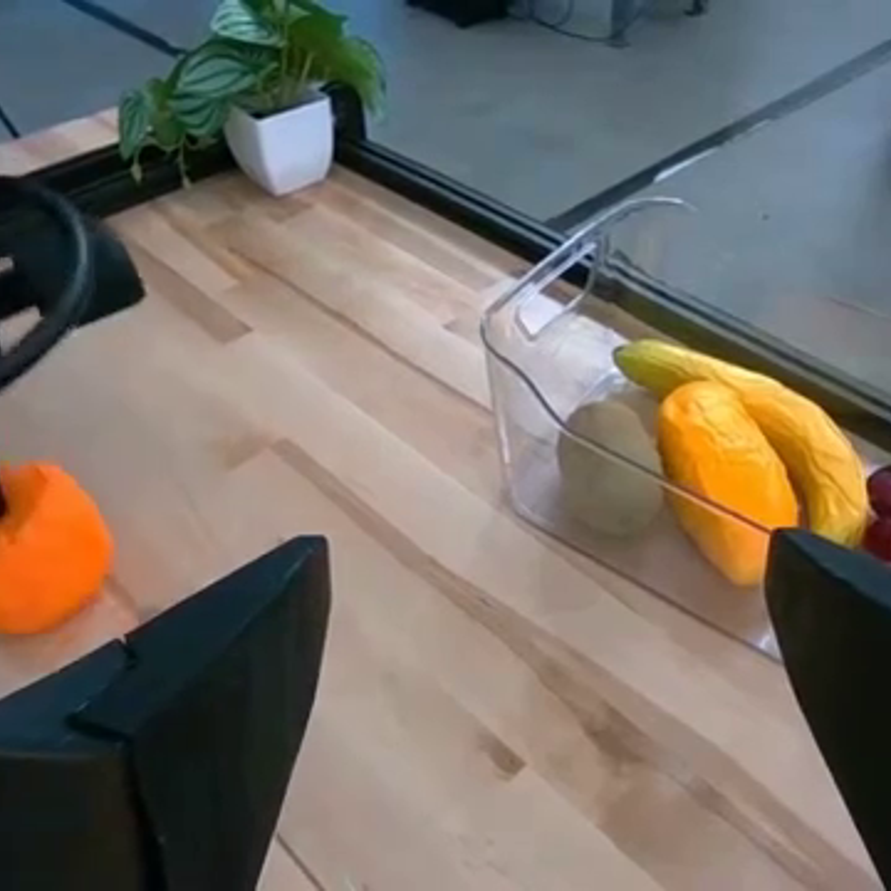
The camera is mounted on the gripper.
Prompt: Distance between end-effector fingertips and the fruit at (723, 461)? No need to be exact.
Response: 28 centimeters

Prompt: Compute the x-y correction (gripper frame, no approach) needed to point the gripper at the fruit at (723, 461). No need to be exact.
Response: right 10 centimeters, down 9 centimeters

